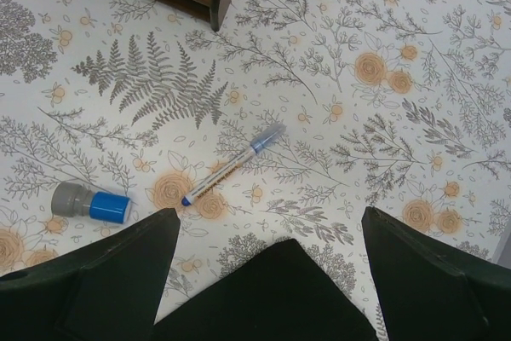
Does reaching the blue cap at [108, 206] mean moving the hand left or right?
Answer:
left
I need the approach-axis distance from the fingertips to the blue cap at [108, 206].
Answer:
0.095 m
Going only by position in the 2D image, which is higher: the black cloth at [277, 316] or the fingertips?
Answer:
the fingertips
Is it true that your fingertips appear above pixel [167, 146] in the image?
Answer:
no
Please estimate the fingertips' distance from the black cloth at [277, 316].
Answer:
0.237 m
